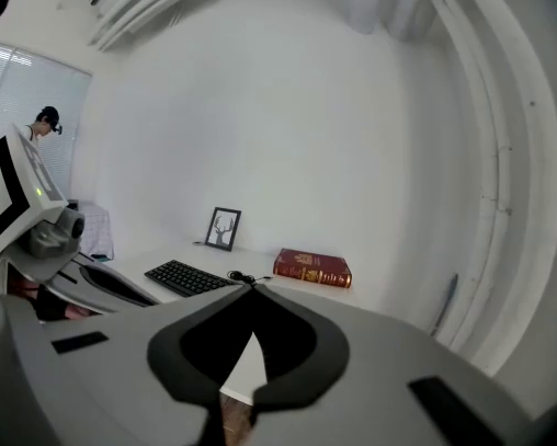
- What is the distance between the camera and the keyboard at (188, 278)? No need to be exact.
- 43 cm
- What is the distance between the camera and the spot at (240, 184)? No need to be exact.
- 78 cm
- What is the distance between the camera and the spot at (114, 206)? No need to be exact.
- 111 cm
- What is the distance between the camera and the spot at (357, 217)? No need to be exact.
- 68 cm
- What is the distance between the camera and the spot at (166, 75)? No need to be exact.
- 81 cm
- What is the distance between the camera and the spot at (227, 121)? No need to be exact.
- 75 cm
